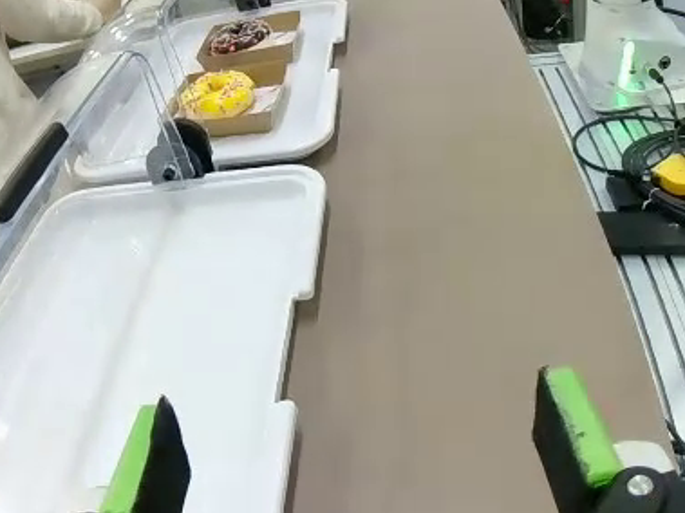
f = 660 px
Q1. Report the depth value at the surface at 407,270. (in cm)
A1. 53.9 cm, roughly.

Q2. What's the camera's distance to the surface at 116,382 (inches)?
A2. Approximately 19.0 in.

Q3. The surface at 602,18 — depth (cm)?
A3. Around 89.7 cm.

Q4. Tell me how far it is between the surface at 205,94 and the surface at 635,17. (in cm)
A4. About 64.0 cm, straight-line.

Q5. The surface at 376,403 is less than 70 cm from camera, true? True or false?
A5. True

